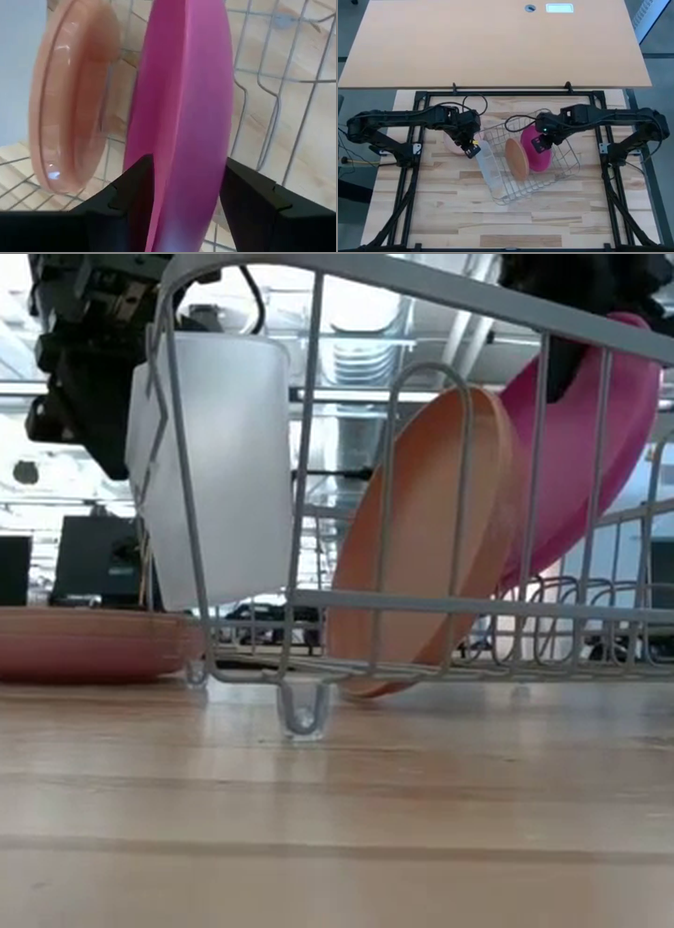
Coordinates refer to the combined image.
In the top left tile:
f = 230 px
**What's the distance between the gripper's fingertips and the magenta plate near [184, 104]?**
approximately 50 mm

